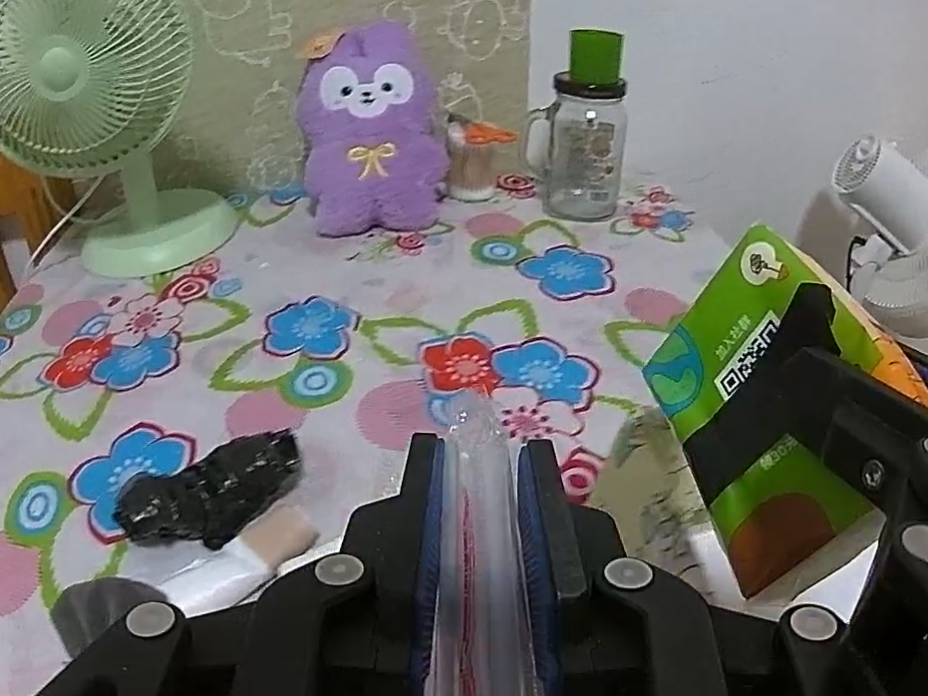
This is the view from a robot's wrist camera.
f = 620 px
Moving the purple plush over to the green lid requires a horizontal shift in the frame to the right.
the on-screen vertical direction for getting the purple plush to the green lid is up
